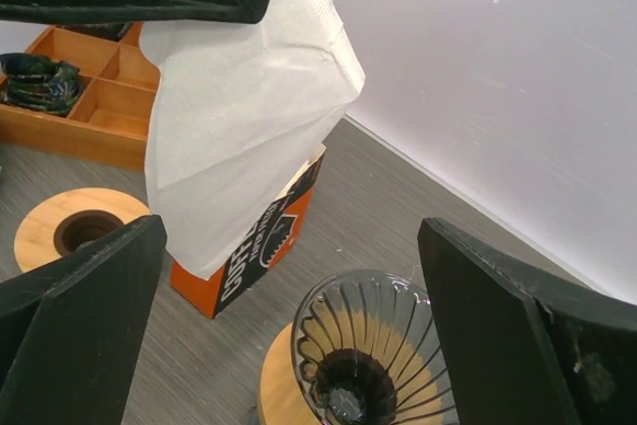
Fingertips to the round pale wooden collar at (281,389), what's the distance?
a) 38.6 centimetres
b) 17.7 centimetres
b

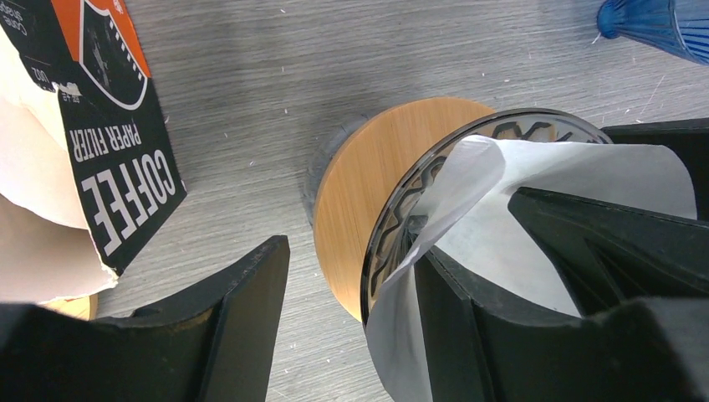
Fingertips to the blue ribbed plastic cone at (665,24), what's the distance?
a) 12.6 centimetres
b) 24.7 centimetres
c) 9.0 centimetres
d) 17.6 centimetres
b

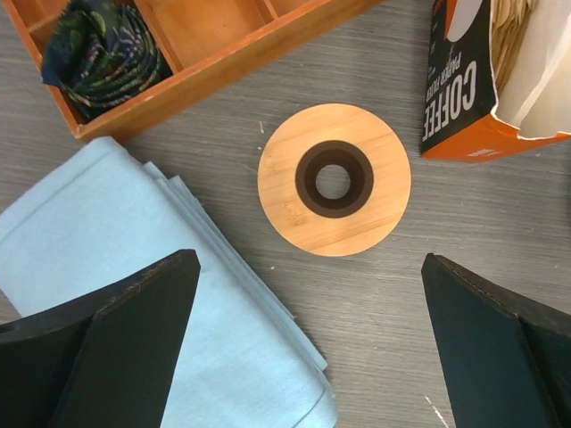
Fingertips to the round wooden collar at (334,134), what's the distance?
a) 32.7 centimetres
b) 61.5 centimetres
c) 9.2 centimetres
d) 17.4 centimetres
d

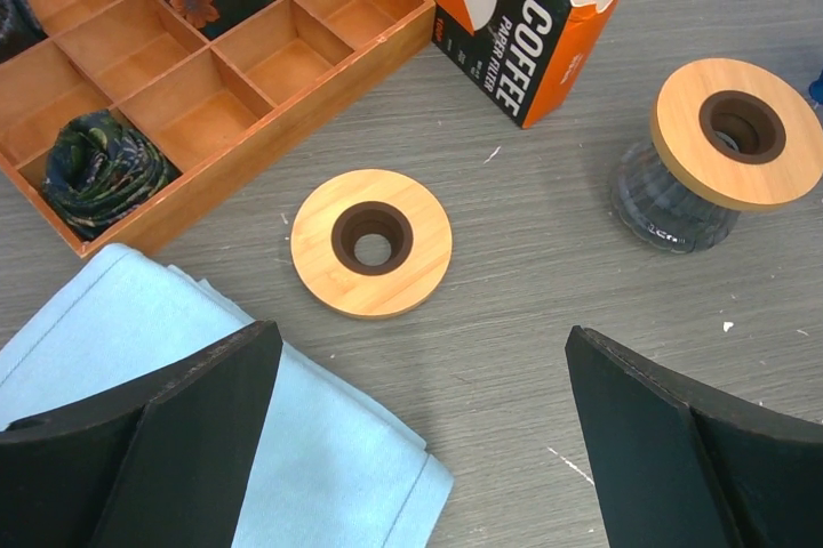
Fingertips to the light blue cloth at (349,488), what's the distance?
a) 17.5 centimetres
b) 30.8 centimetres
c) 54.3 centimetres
a

